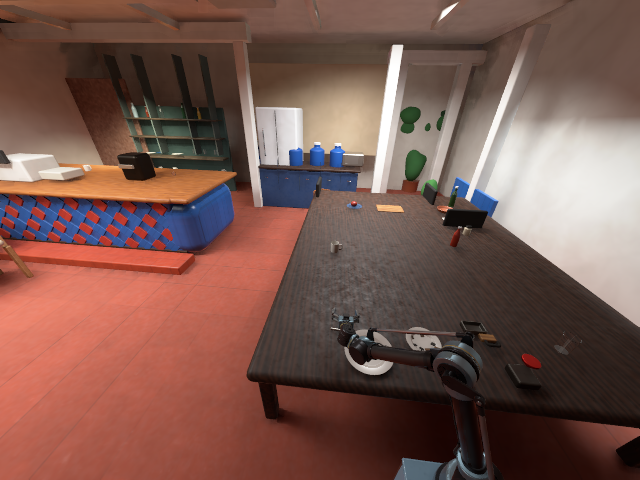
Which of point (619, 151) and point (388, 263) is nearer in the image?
point (388, 263)

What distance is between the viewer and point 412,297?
5.516 ft

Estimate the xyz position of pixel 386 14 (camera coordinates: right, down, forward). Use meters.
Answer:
(1.024, -3.474, 3.457)

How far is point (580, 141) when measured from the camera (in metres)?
2.683

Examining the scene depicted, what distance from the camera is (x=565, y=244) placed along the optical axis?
109.22 inches

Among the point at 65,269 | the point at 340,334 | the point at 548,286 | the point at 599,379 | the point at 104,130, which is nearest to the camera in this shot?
the point at 340,334

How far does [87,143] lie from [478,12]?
842.8cm

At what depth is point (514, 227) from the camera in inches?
141.50

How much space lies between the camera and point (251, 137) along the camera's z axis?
436.8cm

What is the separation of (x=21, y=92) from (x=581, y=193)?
931.4 cm

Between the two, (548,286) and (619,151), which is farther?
(619,151)

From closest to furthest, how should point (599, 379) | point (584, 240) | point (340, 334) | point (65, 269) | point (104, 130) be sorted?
point (340, 334), point (599, 379), point (584, 240), point (65, 269), point (104, 130)

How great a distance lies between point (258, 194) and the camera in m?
4.945

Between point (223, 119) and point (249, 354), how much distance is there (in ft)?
17.029

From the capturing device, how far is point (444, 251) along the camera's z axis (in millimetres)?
2249

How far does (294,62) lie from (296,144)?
7.620 ft

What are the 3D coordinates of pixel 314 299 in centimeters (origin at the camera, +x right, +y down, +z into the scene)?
(-4.0, 43.5, 164.1)

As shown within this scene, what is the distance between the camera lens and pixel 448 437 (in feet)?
5.147

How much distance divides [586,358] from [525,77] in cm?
341.8

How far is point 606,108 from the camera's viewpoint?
8.000 feet

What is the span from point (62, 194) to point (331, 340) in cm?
394.5

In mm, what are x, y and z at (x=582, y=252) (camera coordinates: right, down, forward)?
(3013, 143, 2576)

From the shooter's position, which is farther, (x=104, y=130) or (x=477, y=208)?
(x=104, y=130)
